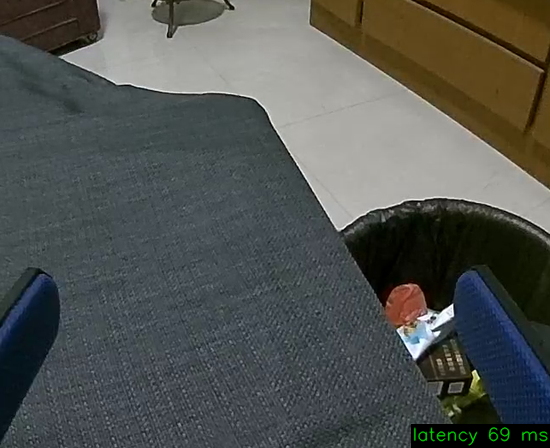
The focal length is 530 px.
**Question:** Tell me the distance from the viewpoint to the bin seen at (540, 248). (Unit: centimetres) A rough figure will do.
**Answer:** 41 cm.

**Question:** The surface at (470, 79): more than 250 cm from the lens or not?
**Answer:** No.

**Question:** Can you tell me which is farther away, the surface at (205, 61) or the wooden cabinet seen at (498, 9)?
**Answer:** The surface at (205, 61).

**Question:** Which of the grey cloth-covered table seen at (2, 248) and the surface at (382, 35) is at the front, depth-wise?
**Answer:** The grey cloth-covered table seen at (2, 248).

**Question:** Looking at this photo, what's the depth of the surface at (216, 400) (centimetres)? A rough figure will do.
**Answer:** 21 cm.

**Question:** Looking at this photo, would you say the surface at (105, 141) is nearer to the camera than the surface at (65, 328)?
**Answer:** No.

